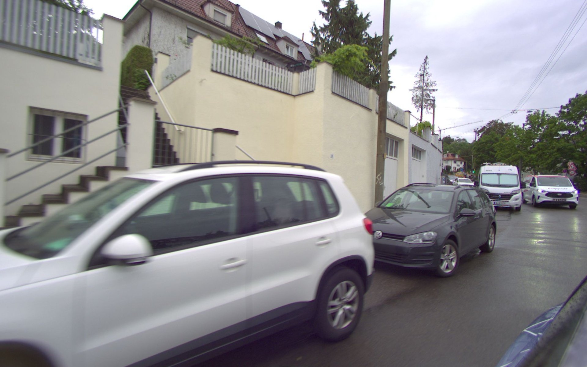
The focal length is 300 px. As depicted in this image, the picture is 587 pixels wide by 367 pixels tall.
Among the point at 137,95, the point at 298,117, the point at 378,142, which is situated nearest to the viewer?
the point at 137,95

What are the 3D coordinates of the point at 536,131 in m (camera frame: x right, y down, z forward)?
(39.12, -7.41, 48.09)

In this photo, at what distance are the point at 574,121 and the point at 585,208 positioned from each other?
30664 mm

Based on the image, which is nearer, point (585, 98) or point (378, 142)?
point (378, 142)

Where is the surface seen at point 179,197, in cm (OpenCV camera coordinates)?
(-78, 12, 215)

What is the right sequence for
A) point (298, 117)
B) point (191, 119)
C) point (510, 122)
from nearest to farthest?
1. point (191, 119)
2. point (298, 117)
3. point (510, 122)

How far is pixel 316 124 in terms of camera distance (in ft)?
29.6

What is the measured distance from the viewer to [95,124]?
604 centimetres

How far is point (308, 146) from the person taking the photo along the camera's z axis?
9262 millimetres

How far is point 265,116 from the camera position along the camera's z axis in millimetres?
9004

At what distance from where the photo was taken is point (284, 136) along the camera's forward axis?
9497 millimetres

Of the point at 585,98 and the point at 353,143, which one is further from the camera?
the point at 585,98

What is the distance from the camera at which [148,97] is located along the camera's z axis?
537 cm

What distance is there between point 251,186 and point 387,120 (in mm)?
9381

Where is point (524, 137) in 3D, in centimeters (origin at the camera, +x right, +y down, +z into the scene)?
(3818, -660, 4939)

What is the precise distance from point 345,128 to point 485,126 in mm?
81788

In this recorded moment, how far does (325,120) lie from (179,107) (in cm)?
417

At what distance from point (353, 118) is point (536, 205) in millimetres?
15658

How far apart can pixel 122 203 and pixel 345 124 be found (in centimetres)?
849

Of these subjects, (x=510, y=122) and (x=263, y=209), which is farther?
(x=510, y=122)

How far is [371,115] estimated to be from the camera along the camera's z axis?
433 inches

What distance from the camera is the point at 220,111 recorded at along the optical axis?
26.2 ft

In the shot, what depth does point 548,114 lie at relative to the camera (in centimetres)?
4764
